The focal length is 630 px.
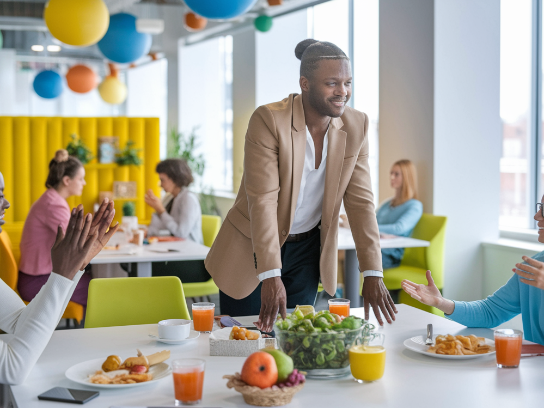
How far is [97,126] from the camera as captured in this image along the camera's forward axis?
22.9 ft

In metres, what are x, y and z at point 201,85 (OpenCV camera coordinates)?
(-1.17, -1.96, 10.37)

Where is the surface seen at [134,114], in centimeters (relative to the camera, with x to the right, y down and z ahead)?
(-285, -186, 1301)

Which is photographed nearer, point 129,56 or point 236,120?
point 129,56

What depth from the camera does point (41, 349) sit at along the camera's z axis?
1.49 metres

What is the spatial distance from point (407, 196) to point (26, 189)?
162 inches

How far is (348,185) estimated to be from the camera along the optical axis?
2161mm

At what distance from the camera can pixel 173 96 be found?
10.7 meters

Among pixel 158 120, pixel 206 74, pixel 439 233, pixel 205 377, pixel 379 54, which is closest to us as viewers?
pixel 205 377

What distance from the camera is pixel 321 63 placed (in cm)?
196

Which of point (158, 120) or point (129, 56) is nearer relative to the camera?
point (129, 56)

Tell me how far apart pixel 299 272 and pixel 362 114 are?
60 cm

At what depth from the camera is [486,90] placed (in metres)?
5.19

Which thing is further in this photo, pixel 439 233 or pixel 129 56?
pixel 129 56

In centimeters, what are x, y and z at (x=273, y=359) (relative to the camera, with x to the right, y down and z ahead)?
(0, 32, 132)

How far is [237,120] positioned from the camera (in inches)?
341

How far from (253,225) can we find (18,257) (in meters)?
3.59

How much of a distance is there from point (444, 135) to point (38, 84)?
20.6 feet

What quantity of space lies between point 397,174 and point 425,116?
552mm

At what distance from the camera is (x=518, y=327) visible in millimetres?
4382

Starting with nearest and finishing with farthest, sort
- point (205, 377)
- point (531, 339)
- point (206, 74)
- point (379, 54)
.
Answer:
1. point (205, 377)
2. point (531, 339)
3. point (379, 54)
4. point (206, 74)

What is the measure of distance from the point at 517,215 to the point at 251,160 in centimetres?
393

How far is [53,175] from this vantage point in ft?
12.9
